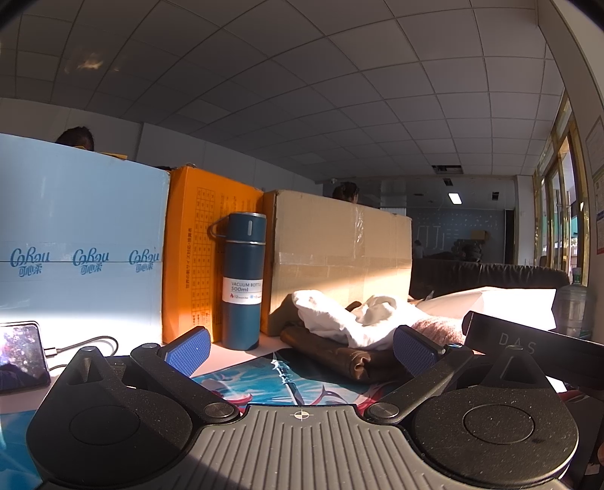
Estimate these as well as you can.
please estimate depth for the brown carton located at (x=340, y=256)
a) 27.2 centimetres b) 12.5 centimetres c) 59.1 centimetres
c
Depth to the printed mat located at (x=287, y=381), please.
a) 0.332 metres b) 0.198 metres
a
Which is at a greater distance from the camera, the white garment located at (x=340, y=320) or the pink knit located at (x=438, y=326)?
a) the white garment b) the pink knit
a
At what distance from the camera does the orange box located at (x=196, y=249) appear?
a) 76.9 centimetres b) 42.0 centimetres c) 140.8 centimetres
b
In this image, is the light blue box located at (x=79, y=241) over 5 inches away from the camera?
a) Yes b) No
a
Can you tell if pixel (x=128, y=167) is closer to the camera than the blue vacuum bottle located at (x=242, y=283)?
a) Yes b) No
a
